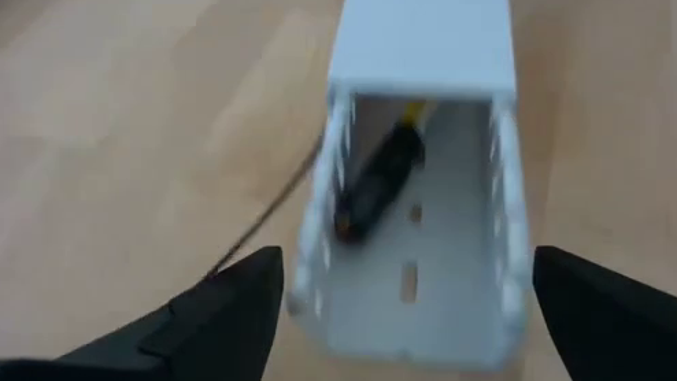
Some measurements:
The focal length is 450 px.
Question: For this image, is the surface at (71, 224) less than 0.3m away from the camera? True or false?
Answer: true

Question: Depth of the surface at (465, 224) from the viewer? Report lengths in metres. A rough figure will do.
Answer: The camera is 0.15m from the surface at (465, 224).

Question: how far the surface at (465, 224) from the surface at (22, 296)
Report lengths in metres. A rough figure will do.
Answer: They're about 0.15m apart.

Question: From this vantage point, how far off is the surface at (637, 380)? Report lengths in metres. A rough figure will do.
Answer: Approximately 0.07m.

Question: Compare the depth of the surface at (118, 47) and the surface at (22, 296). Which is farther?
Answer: The farther one is the surface at (118, 47).

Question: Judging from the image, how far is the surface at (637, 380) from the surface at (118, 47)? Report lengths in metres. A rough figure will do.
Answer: 0.24m or so.

